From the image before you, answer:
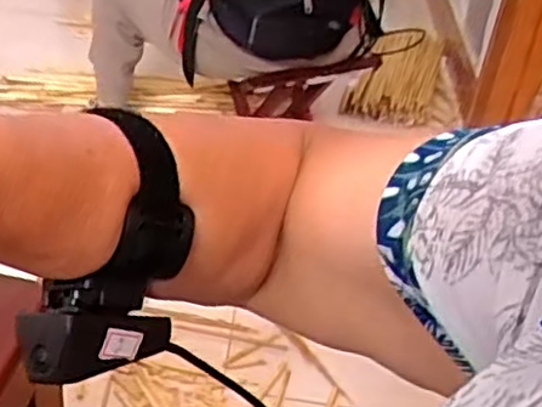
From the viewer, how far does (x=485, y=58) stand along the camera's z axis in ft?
7.08

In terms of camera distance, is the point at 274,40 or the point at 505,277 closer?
the point at 505,277

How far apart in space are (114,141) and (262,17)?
111.5cm

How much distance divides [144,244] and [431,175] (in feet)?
0.37

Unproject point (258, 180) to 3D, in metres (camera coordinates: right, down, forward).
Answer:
(-0.006, -0.010, 0.343)

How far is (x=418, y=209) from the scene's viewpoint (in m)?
0.30

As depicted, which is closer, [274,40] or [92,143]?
[92,143]

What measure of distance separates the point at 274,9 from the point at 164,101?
783 millimetres

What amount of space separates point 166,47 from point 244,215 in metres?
1.54

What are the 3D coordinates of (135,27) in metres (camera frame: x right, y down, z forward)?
(-0.306, -0.396, 1.707)

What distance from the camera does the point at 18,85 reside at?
2.04m

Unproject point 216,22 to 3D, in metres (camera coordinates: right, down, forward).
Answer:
(-0.102, -0.329, 1.406)

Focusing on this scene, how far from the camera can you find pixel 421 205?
0.30 metres

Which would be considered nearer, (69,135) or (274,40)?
(69,135)

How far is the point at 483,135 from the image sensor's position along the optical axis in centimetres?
30.9

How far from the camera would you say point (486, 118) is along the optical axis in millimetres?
2274

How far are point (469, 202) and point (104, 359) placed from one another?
6.18 inches

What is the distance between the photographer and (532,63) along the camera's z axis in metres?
2.20

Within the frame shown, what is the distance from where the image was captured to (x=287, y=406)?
118.9cm

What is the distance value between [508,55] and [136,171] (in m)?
2.03

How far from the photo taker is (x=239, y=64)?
1.47 metres
